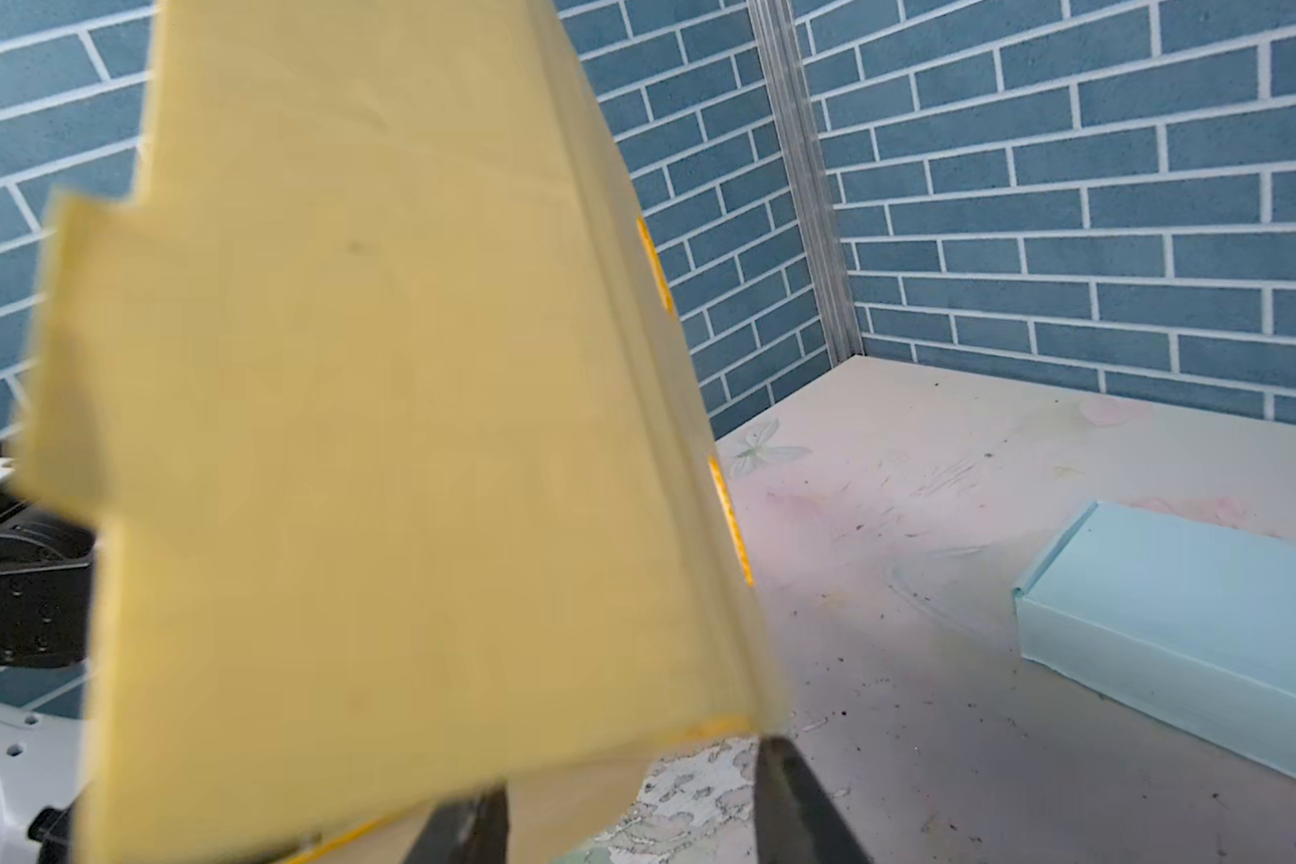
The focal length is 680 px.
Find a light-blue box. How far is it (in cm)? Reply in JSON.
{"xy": [1263, 641], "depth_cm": 32.3}
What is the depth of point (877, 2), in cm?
69.7
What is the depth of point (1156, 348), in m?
0.60
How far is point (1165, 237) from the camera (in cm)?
55.5
